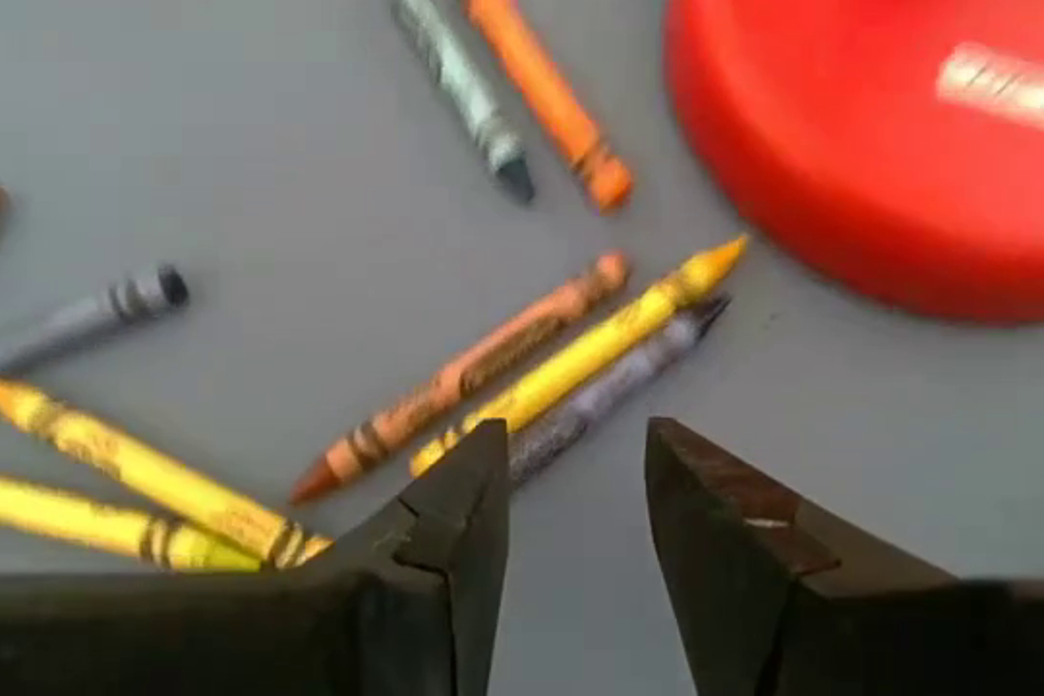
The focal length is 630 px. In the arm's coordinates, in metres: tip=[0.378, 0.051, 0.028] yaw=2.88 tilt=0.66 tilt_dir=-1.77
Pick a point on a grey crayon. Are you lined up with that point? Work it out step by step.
Grey crayon: pixel (604, 395)
Going straight down, the gripper lands at: (579, 470)
Error right in the picture: about 0.006 m
Error up in the picture: about 0.016 m
Picture right, in the arm's axes = (cos(yaw), sin(yaw)) = (cos(2.88), sin(2.88)) = (-0.966, 0.259)
Picture up, in the arm's axes = (-sin(yaw), cos(yaw)) = (-0.259, -0.966)
Move = error right * picture right + error up * picture up = 0.006 * (-0.966, 0.259) + 0.016 * (-0.259, -0.966) = (-0.010, -0.014) m
Target = tip + move = (0.378, 0.051) + (-0.010, -0.014) = (0.368, 0.037) m
Distance to move = sqrt((-0.010)^2 + (-0.014)^2) = 0.017 m
Lined up (within 0.02 m)? 0.017 < 0.02, so yes
